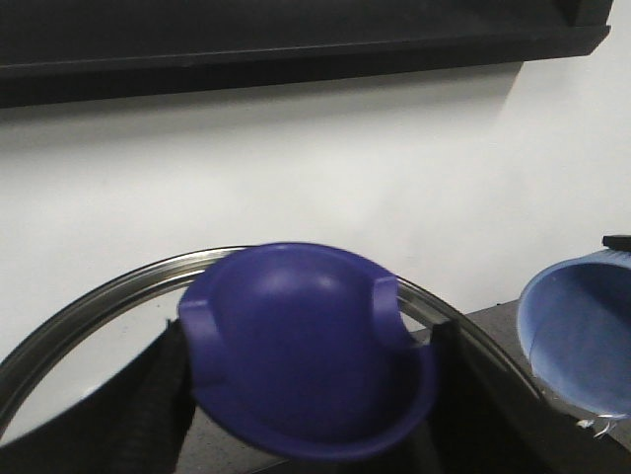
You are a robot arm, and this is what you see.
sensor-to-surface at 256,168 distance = 388 millimeters.
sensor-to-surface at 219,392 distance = 98 millimeters.
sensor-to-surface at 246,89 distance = 356 millimeters.
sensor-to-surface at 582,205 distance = 566 millimeters.
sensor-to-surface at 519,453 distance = 71 millimeters.
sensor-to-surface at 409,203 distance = 466 millimeters.
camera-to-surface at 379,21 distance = 323 millimeters.
